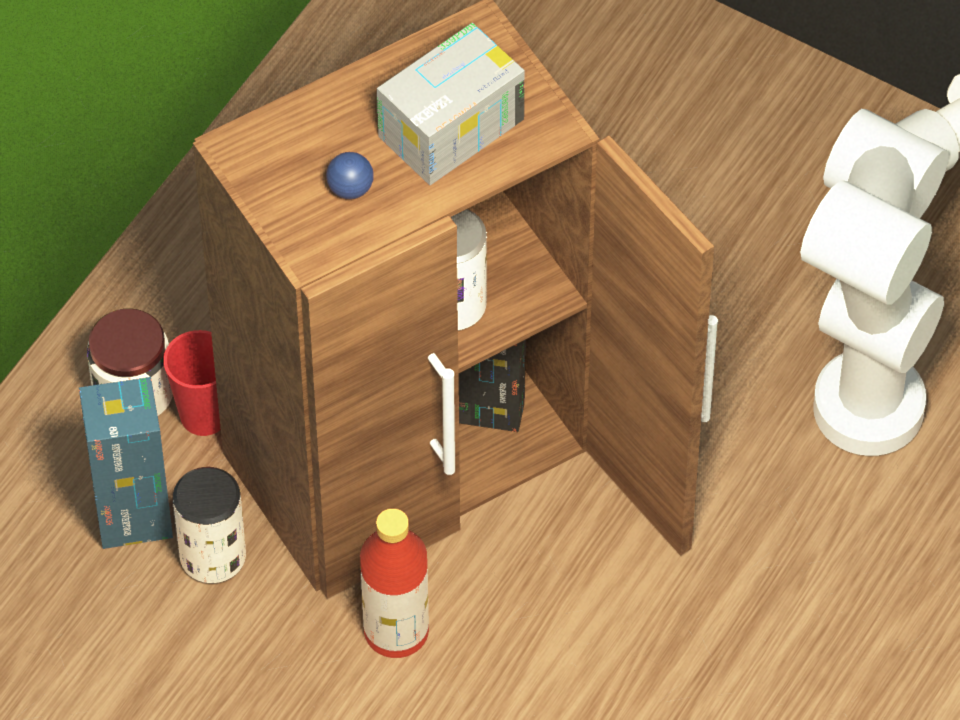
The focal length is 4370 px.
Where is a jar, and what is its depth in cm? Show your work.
Pixel: (130, 351)
Edge pixels: (89, 365), (163, 359)
Apparent span = √((163 - 89)² + (365 - 359)²) = 74 px
True span ≈ 7.6 cm
Distance = focal length × true span / apparent span = 4370 × 7.6 / 74 = 448.8 cm
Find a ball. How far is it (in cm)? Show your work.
Pixel: (349, 175)
Edge pixels: (326, 175), (373, 175)
Apparent span = 373 - 326 = 47 px
True span ≈ 4.2 cm
Distance = focal length × true span / apparent span = 4370 × 4.2 / 47 = 390.5 cm
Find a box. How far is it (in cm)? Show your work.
Pixel: (451, 103)
Edge pixels: (389, 146), (512, 60)
Apparent span = √((512 - 389)² + (146 - 60)²) = 150 px
True span ≈ 13.8 cm
Distance = focal length × true span / apparent span = 4370 × 13.8 / 150 = 402.0 cm
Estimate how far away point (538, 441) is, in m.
4.427
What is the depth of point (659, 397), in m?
4.181
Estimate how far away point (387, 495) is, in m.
4.239
